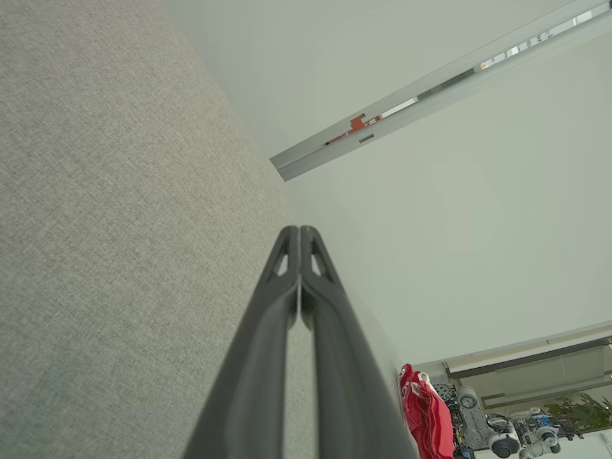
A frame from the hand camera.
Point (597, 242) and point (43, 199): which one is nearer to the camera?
point (43, 199)
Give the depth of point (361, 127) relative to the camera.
around 723 millimeters
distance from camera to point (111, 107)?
around 212 millimeters
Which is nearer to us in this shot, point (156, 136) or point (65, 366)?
point (65, 366)
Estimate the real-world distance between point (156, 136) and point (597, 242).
around 1118 millimeters
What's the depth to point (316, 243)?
around 96 millimeters
